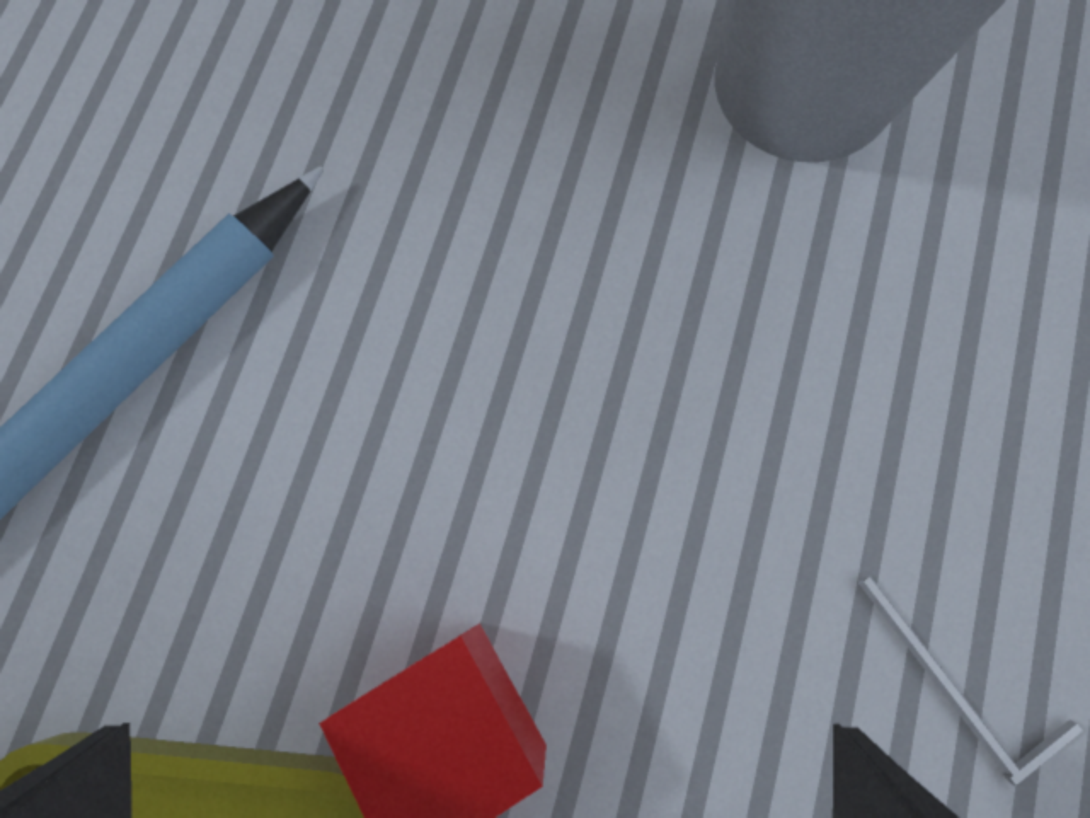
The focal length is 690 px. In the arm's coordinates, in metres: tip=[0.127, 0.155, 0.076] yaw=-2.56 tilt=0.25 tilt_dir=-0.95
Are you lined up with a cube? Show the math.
Cube: pixel (440, 738)
Spot straight below the gripper: (492, 743)
Gap right in the image ≈ -0.009 m
Gap up in the image ≈ 0.001 m
Image right, in the arm's axes = (cos(yaw), sin(yaw)) = (cos(-2.56), sin(-2.56)) = (-0.836, -0.549)
Image up, in the arm's axes = (-sin(yaw), cos(yaw)) = (0.549, -0.836)
Move = gap right × image right + gap up × image up = -0.009 × (-0.836, -0.549) + 0.001 × (0.549, -0.836) = (0.008, 0.004) m
New position = tip + move = (0.127, 0.155) + (0.008, 0.004) = (0.135, 0.159) m
Distance to move = √(0.008² + 0.004²) = 0.009 m
Lined up (within 0.02 m)? 0.009 < 0.02, so yes
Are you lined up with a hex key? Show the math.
Hex key: pixel (963, 704)
Spot straight below the gripper: (492, 743)
Gap right in the image ≈ 0.099 m
Gap up in the image ≈ 0.002 m
Image right, in the arm's axes = (cos(yaw), sin(yaw)) = (cos(-2.56), sin(-2.56)) = (-0.836, -0.549)
Image up, in the arm's axes = (-sin(yaw), cos(yaw)) = (0.549, -0.836)
Move = gap right × image right + gap up × image up = 0.099 × (-0.836, -0.549) + 0.002 × (0.549, -0.836) = (-0.082, -0.056) m
New position = tip + move = (0.127, 0.155) + (-0.082, -0.056) = (0.045, 0.099) m
Distance to move = √((-0.082)² + (-0.056)²) = 0.099 m
Lined up (within 0.02 m)? 0.099 ≥ 0.02, so no
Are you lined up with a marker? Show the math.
Marker: pixel (142, 339)
Spot straight below the gripper: (492, 743)
Gap right in the image ≈ -0.084 m
Gap up in the image ≈ 0.083 m
Image right, in the arm's axes = (cos(yaw), sin(yaw)) = (cos(-2.56), sin(-2.56)) = (-0.836, -0.549)
Image up, in the arm's axes = (-sin(yaw), cos(yaw)) = (0.549, -0.836)
Move = gap right × image right + gap up × image up = -0.084 × (-0.836, -0.549) + 0.083 × (0.549, -0.836) = (0.116, -0.023) m
New position = tip + move = (0.127, 0.155) + (0.116, -0.023) = (0.243, 0.132) m
Distance to move = √(0.116² + (-0.023)²) = 0.118 m
Lined up (within 0.02 m)? 0.118 ≥ 0.02, so no
